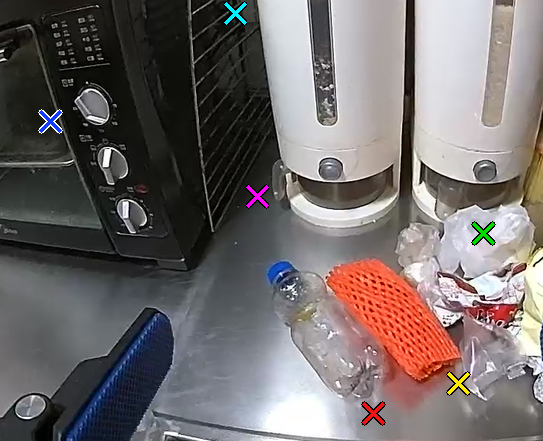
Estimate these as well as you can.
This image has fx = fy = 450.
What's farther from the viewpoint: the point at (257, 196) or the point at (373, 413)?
It's the point at (257, 196).
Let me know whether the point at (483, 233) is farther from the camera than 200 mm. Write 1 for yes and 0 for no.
1
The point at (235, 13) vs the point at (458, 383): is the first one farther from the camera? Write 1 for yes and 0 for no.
1
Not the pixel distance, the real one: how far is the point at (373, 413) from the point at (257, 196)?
Looks like 358 mm.
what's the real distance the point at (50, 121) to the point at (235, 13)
Roughly 255 mm in a straight line.
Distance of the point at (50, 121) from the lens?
Roughly 446 mm.
